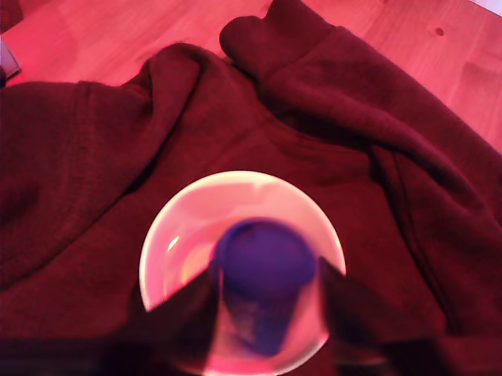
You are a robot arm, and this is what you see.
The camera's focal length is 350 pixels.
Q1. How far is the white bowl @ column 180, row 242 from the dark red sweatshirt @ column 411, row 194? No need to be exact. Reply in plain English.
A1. They're about 6 inches apart.

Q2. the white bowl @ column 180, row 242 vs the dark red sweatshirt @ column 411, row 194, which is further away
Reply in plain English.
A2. the dark red sweatshirt

